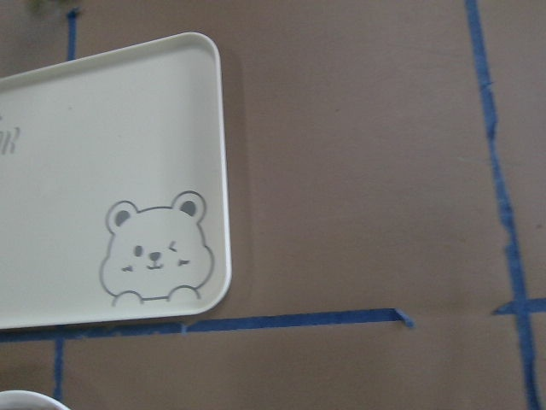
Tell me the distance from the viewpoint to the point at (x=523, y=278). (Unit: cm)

29.9 centimetres.

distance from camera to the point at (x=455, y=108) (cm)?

33.3 centimetres.

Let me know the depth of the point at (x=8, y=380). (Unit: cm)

35.7 centimetres.

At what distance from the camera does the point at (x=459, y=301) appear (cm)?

30.4 centimetres.

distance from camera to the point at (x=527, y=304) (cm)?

29.4 centimetres.

